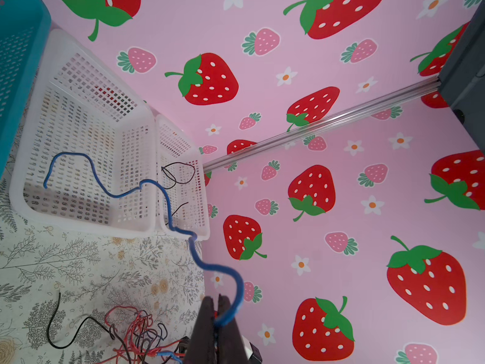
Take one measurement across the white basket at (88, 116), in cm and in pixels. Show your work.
Actual size ≈ 27.4 cm
Opposite edges: (26, 120), (157, 152)
Apparent size = √((157 − 26)² + (152 − 120)²) = 135 px
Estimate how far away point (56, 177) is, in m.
0.406
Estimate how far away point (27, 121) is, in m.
0.295
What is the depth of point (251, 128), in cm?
82.8
